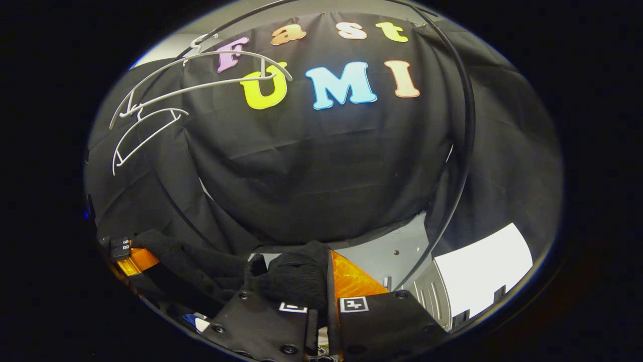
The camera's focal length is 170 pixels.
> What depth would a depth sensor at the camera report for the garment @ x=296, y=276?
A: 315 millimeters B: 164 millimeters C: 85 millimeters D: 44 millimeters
C
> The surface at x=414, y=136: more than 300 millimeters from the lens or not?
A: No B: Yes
B
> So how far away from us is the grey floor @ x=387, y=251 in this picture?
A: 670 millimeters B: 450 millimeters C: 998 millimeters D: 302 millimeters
C
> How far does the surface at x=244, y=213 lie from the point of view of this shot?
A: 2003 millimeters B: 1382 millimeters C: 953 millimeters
C
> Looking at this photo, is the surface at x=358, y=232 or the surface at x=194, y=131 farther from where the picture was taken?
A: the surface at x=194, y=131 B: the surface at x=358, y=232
B
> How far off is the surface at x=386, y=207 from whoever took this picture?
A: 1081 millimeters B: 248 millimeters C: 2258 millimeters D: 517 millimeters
A
